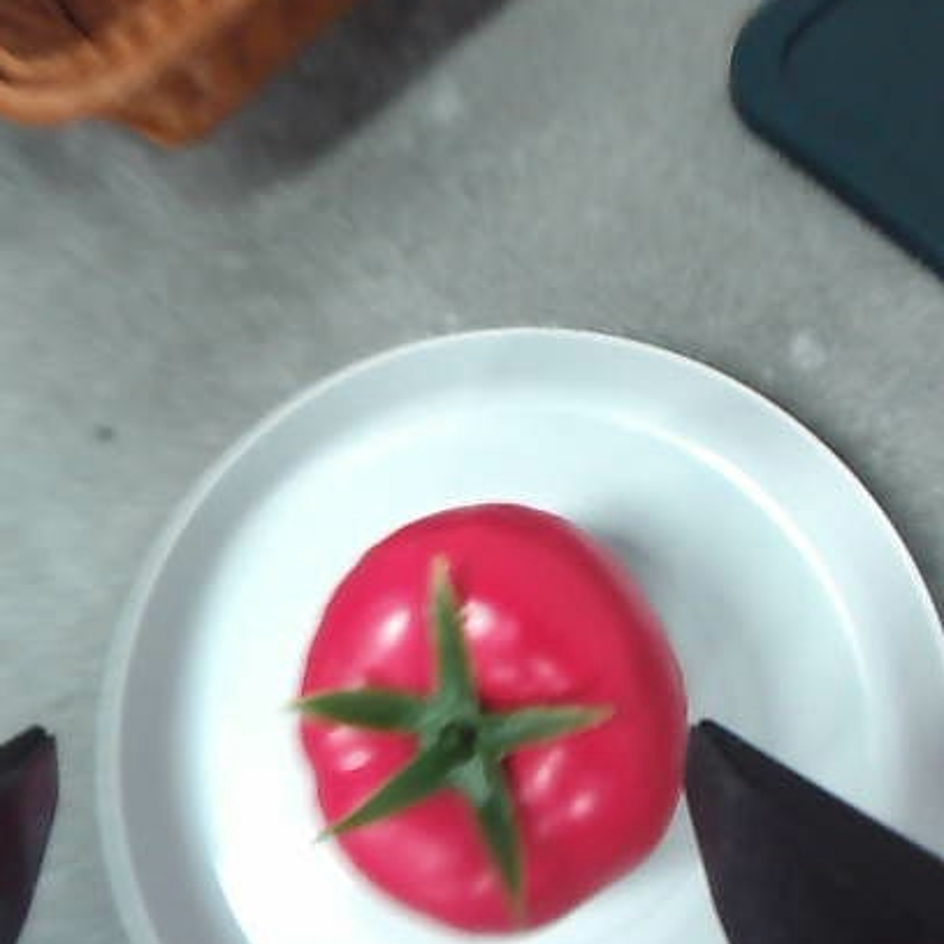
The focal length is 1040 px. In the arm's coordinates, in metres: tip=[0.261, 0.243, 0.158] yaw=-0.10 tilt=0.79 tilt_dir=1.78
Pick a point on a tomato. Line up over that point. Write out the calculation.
Tomato: at (495, 708)
Where the gripper would land: (482, 808)
Error right in the picture ≈ 0.002 m
Error up in the picture ≈ 0.017 m
Picture right, in the arm's axes = (cos(yaw), sin(yaw)) = (cos(-0.10), sin(-0.10)) = (0.995, -0.100)
Picture up, in the arm's axes = (-sin(yaw), cos(yaw)) = (0.100, 0.995)
Move = error right * picture right + error up * picture up = 0.002 * (0.995, -0.100) + 0.017 * (0.100, 0.995) = (0.004, 0.017) m
New position = tip + move = (0.261, 0.243) + (0.004, 0.017) = (0.265, 0.260) m
Distance to move = sqrt(0.004^2 + 0.017^2) = 0.017 m
Already lined up (within 0.02 m)? 0.017 < 0.02, so yes
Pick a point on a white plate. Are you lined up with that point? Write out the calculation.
White plate: at (787, 592)
Where the gripper would land: (482, 808)
Error right in the picture ≈ 0.058 m
Error up in the picture ≈ 0.050 m
Picture right, in the arm's axes = (cos(yaw), sin(yaw)) = (cos(-0.10), sin(-0.10)) = (0.995, -0.100)
Picture up, in the arm's axes = (-sin(yaw), cos(yaw)) = (0.100, 0.995)
Move = error right * picture right + error up * picture up = 0.058 * (0.995, -0.100) + 0.050 * (0.100, 0.995) = (0.063, 0.044) m
New position = tip + move = (0.261, 0.243) + (0.063, 0.044) = (0.324, 0.287) m
Distance to move = sqrt(0.063^2 + 0.044^2) = 0.077 m
Lined up (within 0.02 m)? 0.077 >= 0.02, so no
